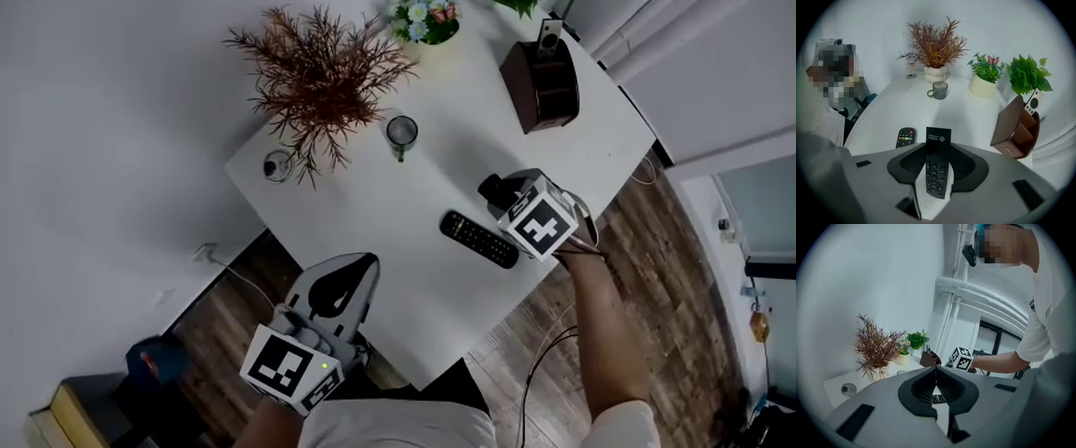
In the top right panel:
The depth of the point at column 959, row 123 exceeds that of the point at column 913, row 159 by 136mm.
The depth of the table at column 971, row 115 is 219mm.
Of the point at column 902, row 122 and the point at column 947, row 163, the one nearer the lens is the point at column 947, row 163.
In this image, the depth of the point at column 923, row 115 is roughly 215mm.
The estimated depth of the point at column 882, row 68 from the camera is 478mm.
